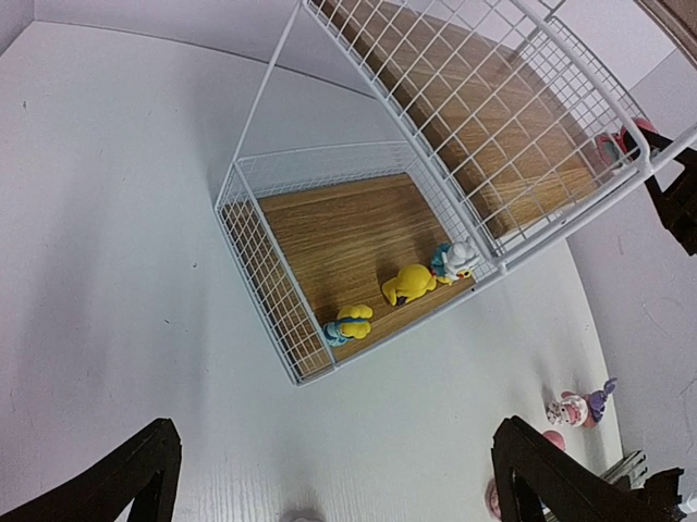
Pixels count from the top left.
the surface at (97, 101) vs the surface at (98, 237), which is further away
surface at (97, 101)
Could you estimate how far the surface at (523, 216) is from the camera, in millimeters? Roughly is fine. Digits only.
156
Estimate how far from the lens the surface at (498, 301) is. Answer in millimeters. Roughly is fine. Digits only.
517
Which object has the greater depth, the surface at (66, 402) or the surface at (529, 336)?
surface at (529, 336)
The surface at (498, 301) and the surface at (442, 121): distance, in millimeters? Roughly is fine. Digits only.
430
